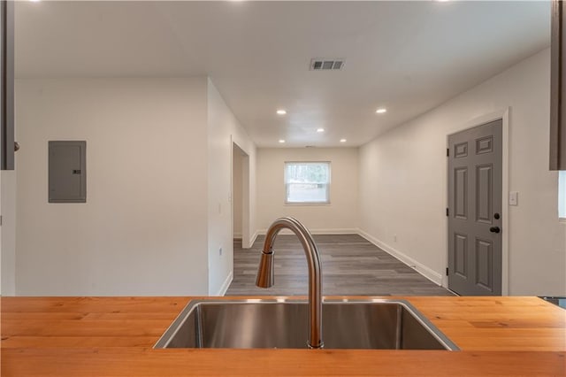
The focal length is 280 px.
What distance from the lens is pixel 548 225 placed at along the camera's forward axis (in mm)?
2262

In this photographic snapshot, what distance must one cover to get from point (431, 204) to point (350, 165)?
4071mm

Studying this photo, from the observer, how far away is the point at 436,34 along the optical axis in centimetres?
207

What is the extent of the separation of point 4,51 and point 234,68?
225 cm

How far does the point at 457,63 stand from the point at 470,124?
0.93 metres

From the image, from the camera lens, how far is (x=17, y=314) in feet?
2.95

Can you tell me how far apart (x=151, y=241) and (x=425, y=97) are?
11.9 feet

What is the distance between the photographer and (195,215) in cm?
295

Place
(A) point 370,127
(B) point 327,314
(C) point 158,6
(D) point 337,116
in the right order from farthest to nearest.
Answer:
1. (A) point 370,127
2. (D) point 337,116
3. (C) point 158,6
4. (B) point 327,314

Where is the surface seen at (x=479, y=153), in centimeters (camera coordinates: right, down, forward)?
(214, -38, 305)

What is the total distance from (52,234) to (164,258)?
123 cm

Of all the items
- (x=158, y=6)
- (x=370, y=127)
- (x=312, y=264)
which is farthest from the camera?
(x=370, y=127)

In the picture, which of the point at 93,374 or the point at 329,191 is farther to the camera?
the point at 329,191

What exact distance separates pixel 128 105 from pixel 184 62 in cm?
88

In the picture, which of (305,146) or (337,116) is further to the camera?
(305,146)

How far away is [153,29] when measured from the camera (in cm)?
203

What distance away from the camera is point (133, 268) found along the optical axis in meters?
2.96

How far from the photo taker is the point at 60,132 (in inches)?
118

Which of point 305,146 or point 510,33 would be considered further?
point 305,146

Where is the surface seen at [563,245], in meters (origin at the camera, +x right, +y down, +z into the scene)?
(2.14, 0.43, 2.14)

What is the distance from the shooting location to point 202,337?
101cm

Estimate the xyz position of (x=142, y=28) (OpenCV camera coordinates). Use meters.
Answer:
(-1.01, -1.15, 2.02)

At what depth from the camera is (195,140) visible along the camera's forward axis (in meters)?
2.94
